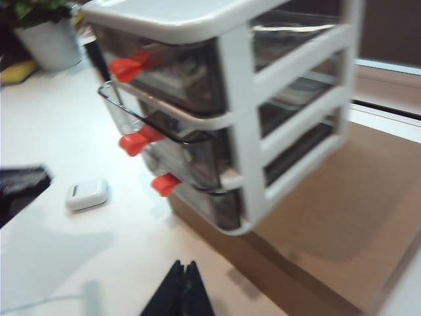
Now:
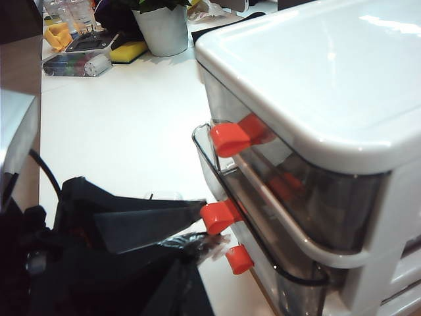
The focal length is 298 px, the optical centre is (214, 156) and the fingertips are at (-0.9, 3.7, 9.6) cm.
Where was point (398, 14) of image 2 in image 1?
out of view
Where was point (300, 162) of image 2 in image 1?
[171, 54]
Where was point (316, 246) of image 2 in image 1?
[200, 118]
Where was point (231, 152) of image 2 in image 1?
[129, 77]
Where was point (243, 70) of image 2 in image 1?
[124, 9]
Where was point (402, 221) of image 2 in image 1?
[245, 84]
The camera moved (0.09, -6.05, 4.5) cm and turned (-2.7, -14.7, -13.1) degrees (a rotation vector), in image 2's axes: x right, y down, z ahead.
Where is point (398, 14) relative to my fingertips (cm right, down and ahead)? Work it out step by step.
Same point in image 1: out of view, so can't triangulate
Depth ≈ 15.4 cm
Right of the camera = (x − centre x) × depth ÷ focal length = (398 − 214) × 15.4 ÷ 298 = 9.5 cm
Down from the camera = (y − centre y) × depth ÷ focal length = (14 − 156) × 15.4 ÷ 298 = -7.3 cm
Offset = (right, down, depth) − fingertips = (9.5, -7.3, 15.4) − (-0.9, 3.7, 9.6) = (10.4, -11.0, 5.8) cm
If I closed now, would that point be between the fingertips? no
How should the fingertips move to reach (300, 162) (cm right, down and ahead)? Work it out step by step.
Same point in image 1: (171, 54)
Lens distortion: small
With the camera's turn undone = (171, 54) rotated by (2.7, 14.7, 13.1) degrees = (274, 39)
Disparity in y = 39 − 162 = -123 px
Pixels from centre = 39 − 156 = -117 px
Depth = (focal length × move down − pixels from centre × move ahead) ÷ disparity = (298 × (-6.05) − (-117) × 4.5) ÷ (-123) = (-1802.9 − (-526.5)) ÷ (-123) = -1276.4 ÷ (-123) = 10.4 cm
Right of the camera = (x − centre x) × depth ÷ focal length = (300 − 214) × 10.4 ÷ 298 = 3.0 cm
Down from the camera = (y − centre y) × depth ÷ focal length = (162 − 156) × 10.4 ÷ 298 = 0.2 cm
Offset = (right, down, depth) − fingertips = (3.0, 0.2, 10.4) − (-0.9, 3.7, 9.6) = (3.9, -3.5, 0.8) cm
If I closed now, would that point be between the fingertips? no
